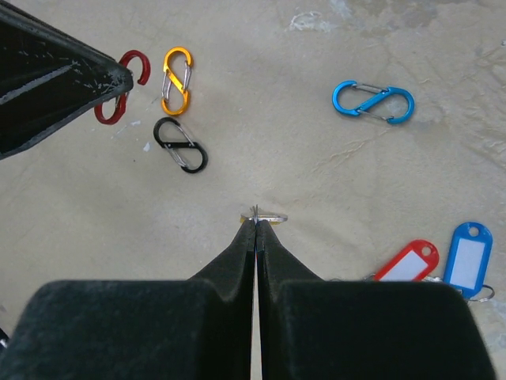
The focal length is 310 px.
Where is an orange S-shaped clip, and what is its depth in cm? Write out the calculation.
Pixel: (171, 78)
Opposite edges: (174, 115), (179, 46)
Span in the image = √((179 − 174)² + (115 − 46)²) = 69 px
Actual span ≈ 5.2 cm
Depth = focal length × actual span / span in the image = 310 × 5.2 / 69 = 23.4 cm
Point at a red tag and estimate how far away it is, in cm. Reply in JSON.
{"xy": [417, 260], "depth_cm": 20.1}
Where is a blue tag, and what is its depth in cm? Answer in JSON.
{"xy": [471, 241], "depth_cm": 19.4}
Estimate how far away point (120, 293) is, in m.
0.034
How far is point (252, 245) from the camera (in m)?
0.108
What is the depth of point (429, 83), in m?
0.197
